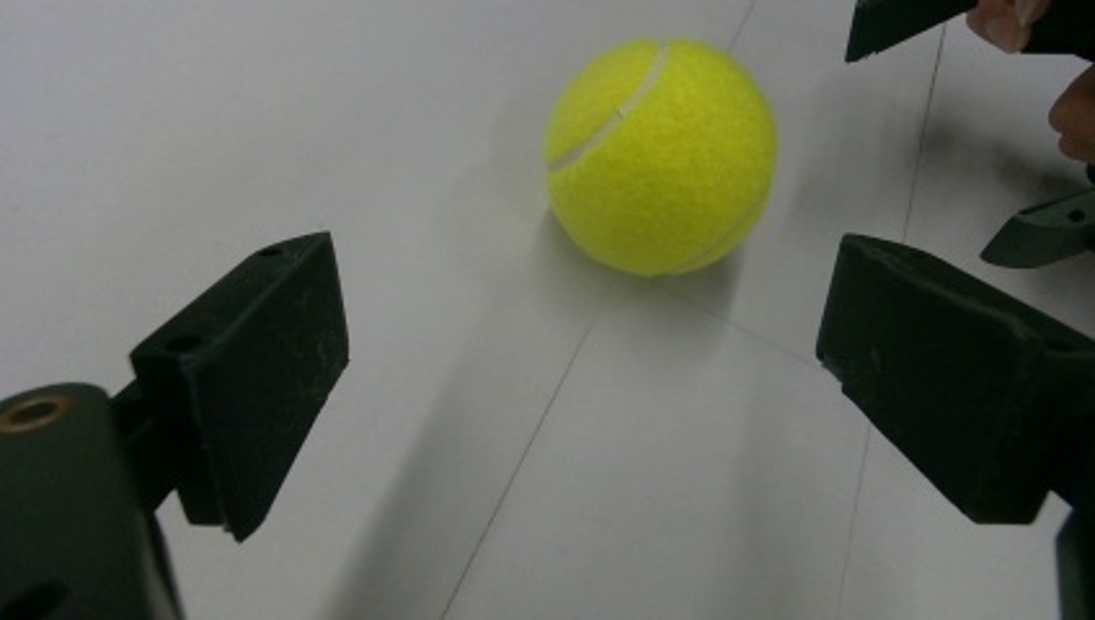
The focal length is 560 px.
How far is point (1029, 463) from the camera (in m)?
0.061
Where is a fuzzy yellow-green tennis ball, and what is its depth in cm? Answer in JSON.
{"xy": [659, 143], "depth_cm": 13.6}
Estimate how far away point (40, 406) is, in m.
0.063
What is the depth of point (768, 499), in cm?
15.8
